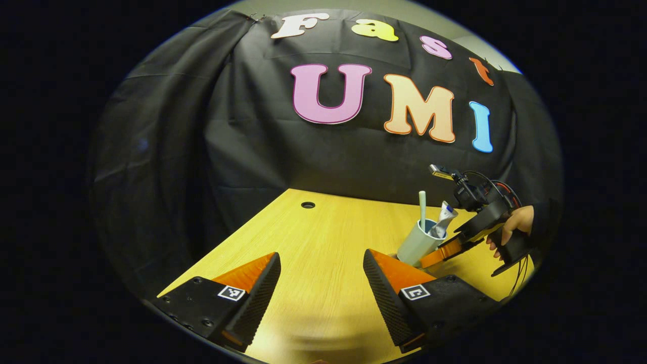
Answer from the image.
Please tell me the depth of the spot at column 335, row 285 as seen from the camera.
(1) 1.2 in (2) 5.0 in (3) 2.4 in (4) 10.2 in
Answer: (4) 10.2 in
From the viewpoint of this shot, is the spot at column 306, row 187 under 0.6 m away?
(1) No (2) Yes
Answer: (1) No
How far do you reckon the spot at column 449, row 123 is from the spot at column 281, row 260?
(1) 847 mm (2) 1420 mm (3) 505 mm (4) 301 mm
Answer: (1) 847 mm
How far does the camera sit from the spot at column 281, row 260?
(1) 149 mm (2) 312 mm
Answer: (2) 312 mm
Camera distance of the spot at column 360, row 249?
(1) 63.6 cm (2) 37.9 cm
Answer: (2) 37.9 cm
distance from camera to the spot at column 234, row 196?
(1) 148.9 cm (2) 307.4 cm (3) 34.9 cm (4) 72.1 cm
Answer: (4) 72.1 cm
